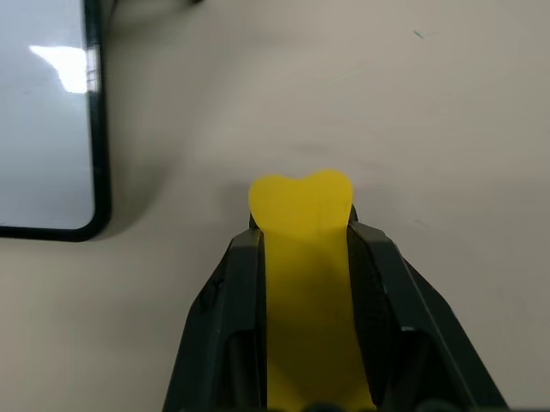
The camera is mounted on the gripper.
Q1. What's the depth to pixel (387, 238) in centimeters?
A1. approximately 8.1 cm

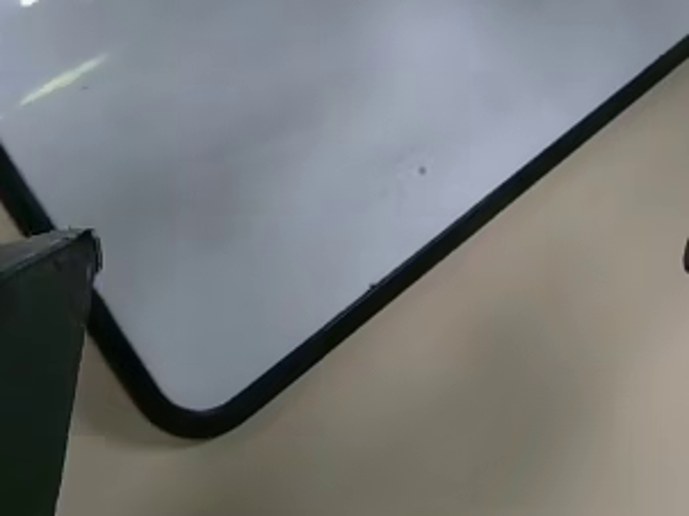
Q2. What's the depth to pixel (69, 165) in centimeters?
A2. approximately 14.3 cm

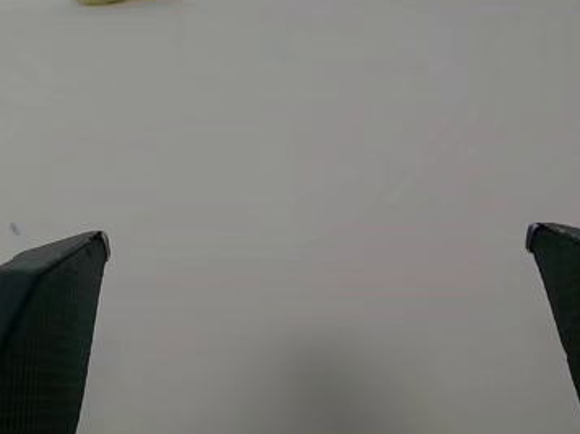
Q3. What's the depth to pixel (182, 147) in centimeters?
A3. approximately 26.1 cm

